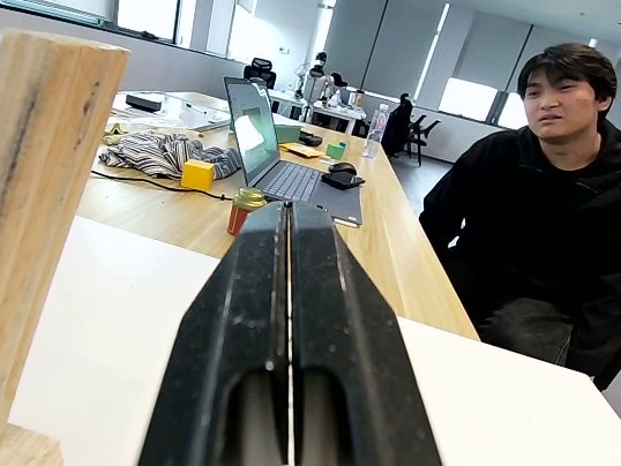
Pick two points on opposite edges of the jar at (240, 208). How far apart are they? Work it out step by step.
Actual size ≈ 6.9 cm
Edges: (228, 222), (258, 190)
Size in pixels = √((258 - 228)² + (222 - 190)²) = 44 px
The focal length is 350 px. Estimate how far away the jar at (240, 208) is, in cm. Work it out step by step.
Depth = focal length · actual size / size in pixels = 350 · 6.9 / 44 = 54.9 cm
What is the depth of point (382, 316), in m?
0.06
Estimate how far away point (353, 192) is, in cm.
100.7
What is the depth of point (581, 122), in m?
0.83
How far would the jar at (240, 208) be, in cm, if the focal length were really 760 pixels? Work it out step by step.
Depth = focal length · actual size / size in pixels = 760 · 6.9 / 44 = 119.2 cm
